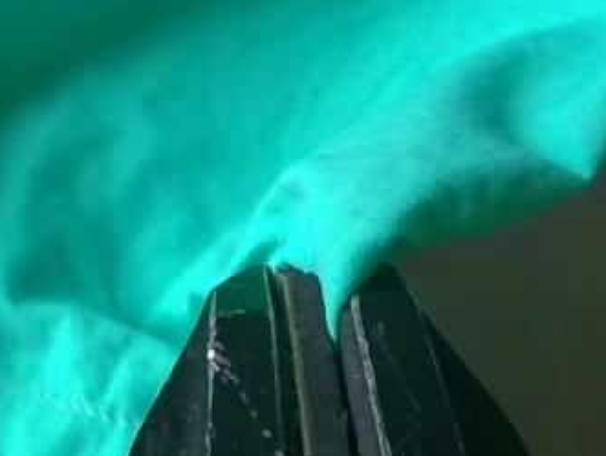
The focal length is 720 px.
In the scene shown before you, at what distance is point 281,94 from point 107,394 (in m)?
0.063

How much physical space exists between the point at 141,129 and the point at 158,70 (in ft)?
0.040

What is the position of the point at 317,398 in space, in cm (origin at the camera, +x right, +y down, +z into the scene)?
(0.1, 1.5, 6.6)

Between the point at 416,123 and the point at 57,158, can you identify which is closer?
the point at 416,123

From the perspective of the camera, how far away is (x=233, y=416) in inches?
2.40

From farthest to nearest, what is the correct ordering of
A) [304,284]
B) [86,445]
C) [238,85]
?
[238,85] > [86,445] > [304,284]

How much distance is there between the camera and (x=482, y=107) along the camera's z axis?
100 mm

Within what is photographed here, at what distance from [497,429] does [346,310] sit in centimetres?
1.8

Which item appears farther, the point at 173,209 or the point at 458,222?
the point at 173,209

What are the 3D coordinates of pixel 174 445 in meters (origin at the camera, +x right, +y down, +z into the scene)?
(-0.011, 0.019, 0.060)

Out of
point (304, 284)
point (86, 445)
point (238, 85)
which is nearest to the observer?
point (304, 284)

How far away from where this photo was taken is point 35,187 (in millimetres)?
120

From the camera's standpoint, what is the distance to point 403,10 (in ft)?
0.460

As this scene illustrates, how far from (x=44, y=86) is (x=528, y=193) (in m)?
0.084

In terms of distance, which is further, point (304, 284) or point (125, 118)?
point (125, 118)

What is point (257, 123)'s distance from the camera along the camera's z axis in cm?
13.1

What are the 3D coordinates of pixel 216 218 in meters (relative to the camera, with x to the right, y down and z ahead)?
(-0.015, -0.002, 0.122)

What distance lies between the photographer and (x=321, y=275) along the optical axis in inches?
3.03

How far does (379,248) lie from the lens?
0.256 ft

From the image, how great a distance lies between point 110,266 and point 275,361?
0.191 ft

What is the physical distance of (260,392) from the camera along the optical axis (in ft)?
0.208

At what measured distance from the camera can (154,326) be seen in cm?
11.2
